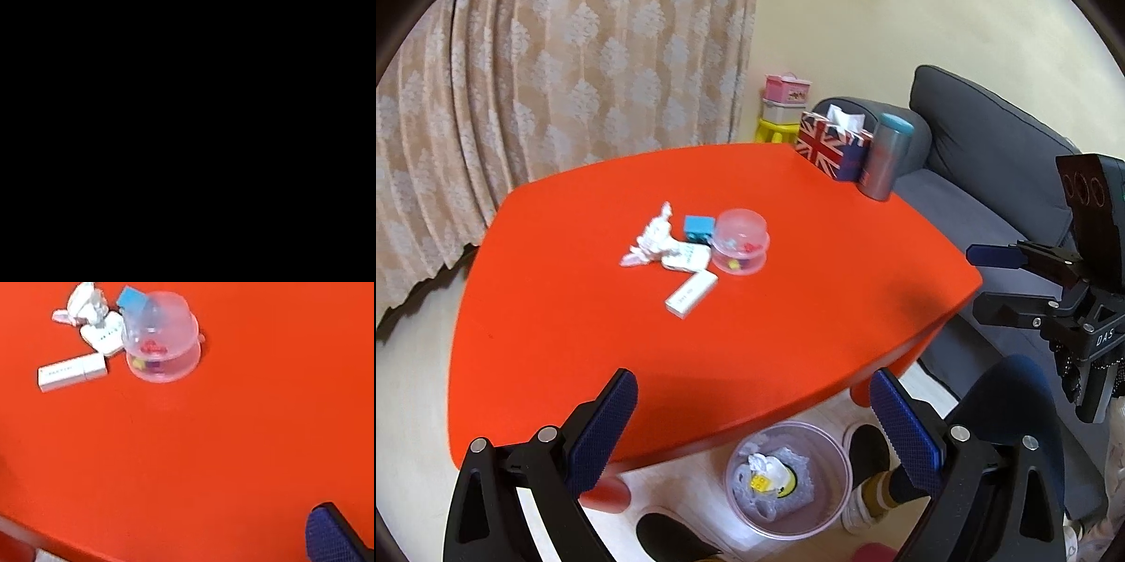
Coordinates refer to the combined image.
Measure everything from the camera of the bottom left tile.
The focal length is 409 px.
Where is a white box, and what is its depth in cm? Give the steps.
Location: (70, 372)
Edge pixels: (37, 380), (106, 362)
Span in the image = √((106 − 37)² + (380 − 362)²) = 71 px
Real span ≈ 5.9 cm
Distance = focal length × real span / span in the image = 409 × 5.9 / 71 = 34.0 cm
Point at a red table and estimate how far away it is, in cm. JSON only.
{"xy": [335, 396], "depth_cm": 26.8}
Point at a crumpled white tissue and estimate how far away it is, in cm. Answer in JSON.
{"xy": [87, 296], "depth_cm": 34.8}
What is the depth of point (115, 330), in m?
0.356
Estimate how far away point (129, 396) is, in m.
0.310
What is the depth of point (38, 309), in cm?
42.0
